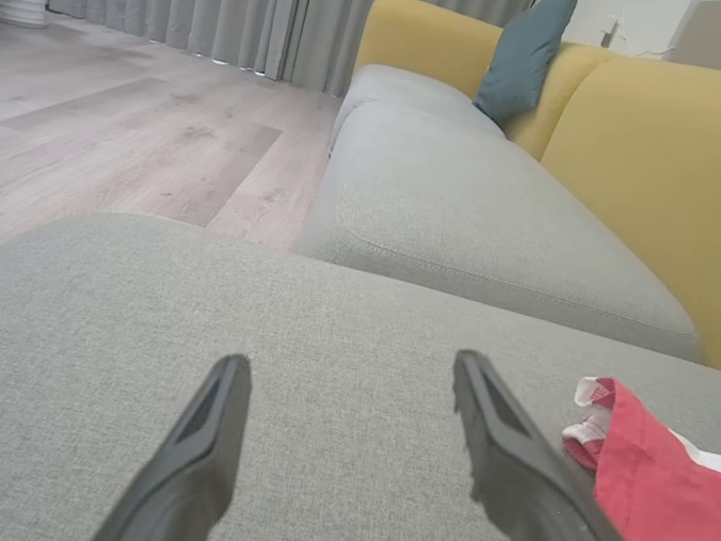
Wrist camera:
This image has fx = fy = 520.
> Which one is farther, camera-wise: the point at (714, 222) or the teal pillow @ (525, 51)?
teal pillow @ (525, 51)
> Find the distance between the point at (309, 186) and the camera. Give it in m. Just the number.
1.84
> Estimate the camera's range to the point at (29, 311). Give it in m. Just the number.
0.31
